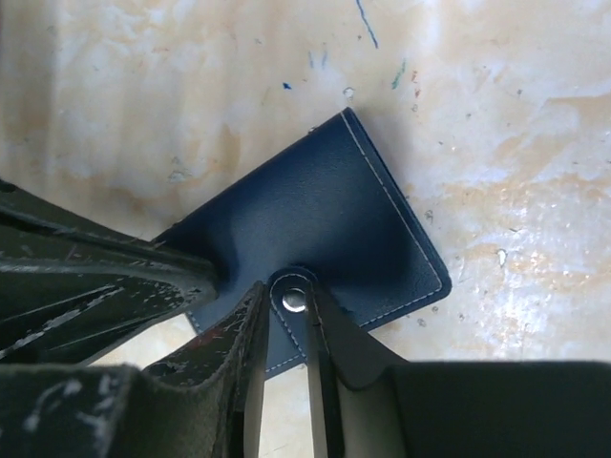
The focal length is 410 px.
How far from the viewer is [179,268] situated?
151mm

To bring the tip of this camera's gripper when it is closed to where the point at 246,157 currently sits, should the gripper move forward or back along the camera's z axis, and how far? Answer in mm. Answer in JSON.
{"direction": "forward", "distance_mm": 28}

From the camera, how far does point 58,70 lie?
197 mm

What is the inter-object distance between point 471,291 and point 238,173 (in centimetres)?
10.6

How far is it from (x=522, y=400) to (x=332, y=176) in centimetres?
12.5

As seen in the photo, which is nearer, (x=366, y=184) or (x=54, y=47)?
(x=366, y=184)

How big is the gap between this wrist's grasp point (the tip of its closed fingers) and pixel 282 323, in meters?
0.022

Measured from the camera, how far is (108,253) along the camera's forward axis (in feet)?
0.449

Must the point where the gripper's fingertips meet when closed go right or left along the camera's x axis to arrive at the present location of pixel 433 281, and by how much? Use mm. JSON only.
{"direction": "right", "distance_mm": 52}

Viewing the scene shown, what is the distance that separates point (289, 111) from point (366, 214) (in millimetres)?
55

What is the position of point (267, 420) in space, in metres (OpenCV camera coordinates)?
(-0.018, 0.088, 0.189)

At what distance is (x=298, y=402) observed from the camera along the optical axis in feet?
0.603

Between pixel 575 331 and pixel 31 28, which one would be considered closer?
pixel 575 331

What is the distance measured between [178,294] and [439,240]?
0.334 ft

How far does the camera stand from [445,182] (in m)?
0.156

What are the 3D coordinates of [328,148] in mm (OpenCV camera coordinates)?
(9, -30, 153)

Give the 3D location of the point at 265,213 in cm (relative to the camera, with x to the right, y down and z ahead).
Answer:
(-1.6, -0.6, 16.2)

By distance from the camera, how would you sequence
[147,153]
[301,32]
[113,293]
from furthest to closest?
[147,153], [301,32], [113,293]

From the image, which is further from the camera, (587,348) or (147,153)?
(147,153)

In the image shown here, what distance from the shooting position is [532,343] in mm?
155

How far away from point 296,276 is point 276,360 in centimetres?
3.9

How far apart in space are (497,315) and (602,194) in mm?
56

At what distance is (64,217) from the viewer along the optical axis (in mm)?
137

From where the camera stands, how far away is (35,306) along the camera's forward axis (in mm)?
136

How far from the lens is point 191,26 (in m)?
0.176

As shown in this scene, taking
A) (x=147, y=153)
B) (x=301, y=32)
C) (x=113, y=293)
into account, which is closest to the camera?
(x=113, y=293)

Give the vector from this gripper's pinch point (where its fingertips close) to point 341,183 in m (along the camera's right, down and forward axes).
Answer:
(0.019, -0.038, 0.003)
